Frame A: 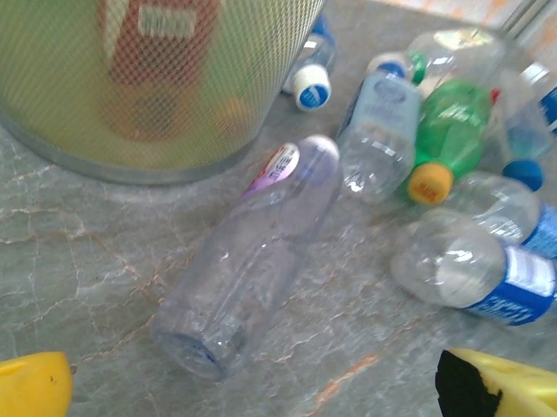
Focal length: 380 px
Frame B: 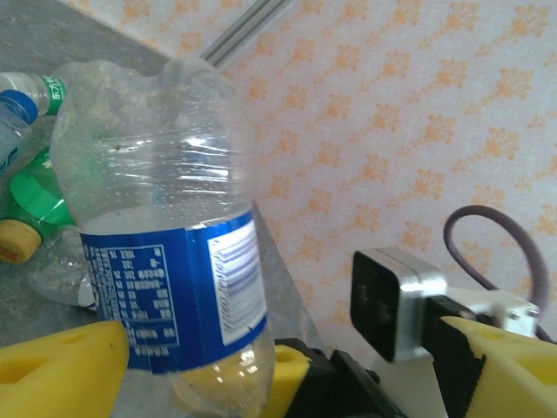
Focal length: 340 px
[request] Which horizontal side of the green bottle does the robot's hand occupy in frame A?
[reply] left
